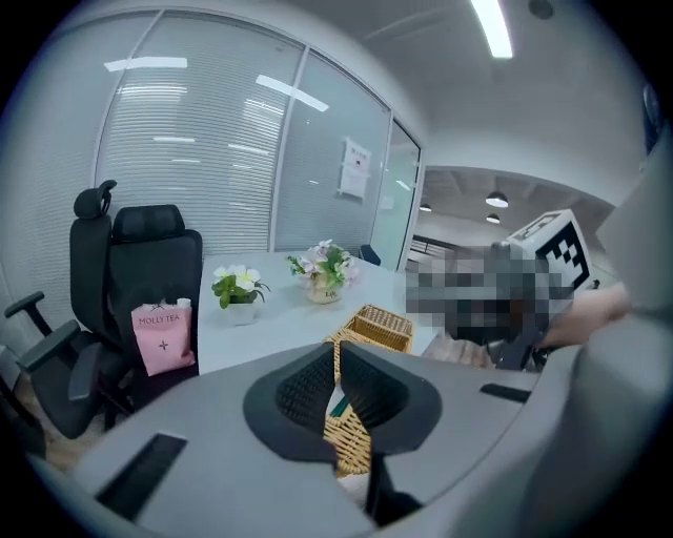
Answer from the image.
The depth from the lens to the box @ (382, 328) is 11.9 in.
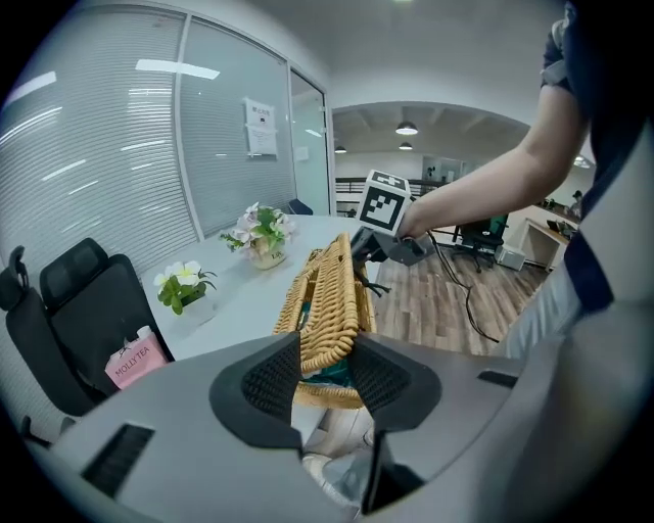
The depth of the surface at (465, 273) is 58.4 in.
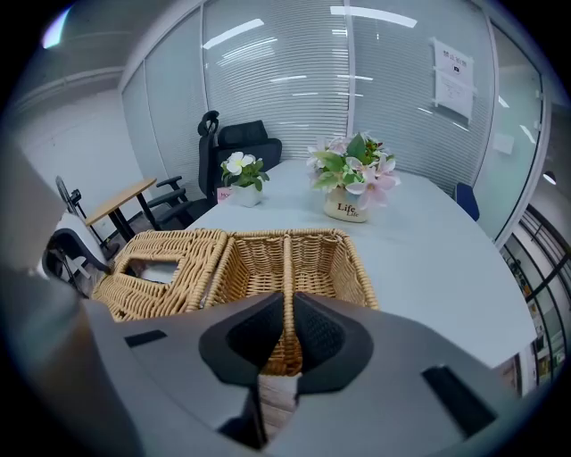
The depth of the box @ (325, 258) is 6.3 in.
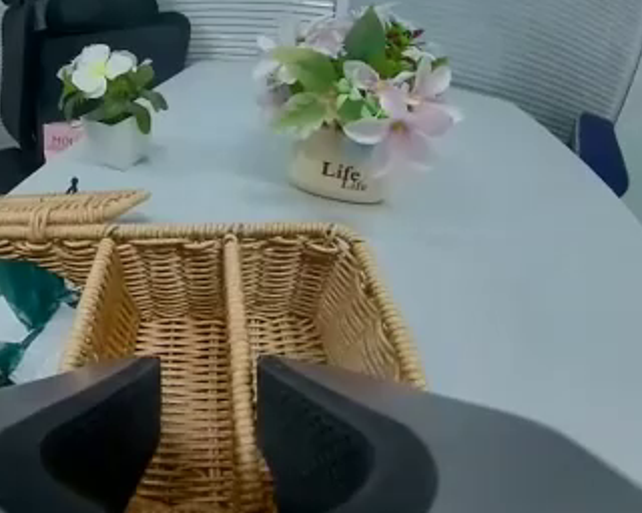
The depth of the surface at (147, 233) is 5.1 in.
